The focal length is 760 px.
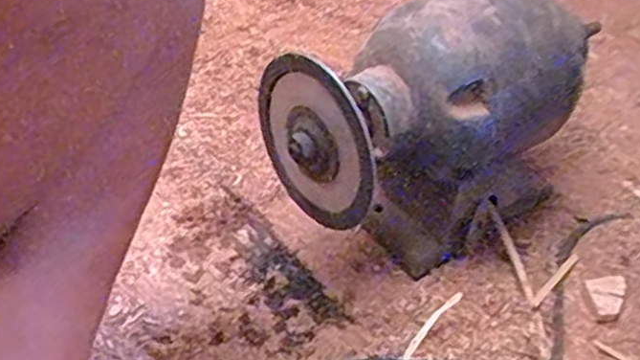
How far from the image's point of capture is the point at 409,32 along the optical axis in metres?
0.54

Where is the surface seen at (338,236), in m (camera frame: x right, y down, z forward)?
(0.015, 0.047, 0.633)

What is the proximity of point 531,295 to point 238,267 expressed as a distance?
236mm

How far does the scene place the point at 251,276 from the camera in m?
0.59

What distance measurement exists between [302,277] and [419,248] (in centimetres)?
10.6

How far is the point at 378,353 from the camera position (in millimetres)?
544

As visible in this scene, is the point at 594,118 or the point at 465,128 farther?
the point at 594,118

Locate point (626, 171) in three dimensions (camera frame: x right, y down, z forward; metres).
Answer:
(0.310, -0.008, 0.769)

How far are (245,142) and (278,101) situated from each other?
0.621ft

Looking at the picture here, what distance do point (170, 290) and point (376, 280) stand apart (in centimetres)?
16.0

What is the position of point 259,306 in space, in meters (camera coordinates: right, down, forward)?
(-0.045, 0.095, 0.572)

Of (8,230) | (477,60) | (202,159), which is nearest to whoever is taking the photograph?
(8,230)

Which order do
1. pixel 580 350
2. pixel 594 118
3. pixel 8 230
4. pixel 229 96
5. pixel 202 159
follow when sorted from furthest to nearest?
1. pixel 594 118
2. pixel 229 96
3. pixel 202 159
4. pixel 580 350
5. pixel 8 230

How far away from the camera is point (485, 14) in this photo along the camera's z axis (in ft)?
1.81

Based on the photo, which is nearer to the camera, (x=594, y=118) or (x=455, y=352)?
(x=455, y=352)

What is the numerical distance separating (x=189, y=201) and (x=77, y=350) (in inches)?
13.52

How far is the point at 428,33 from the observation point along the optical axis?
1.754 ft

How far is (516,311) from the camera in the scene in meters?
0.59

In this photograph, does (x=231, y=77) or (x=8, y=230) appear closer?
(x=8, y=230)

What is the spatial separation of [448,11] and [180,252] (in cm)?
27.7

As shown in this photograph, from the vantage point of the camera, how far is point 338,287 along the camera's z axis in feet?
1.95

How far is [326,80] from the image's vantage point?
1.583ft

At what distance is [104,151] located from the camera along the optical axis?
31.2 centimetres
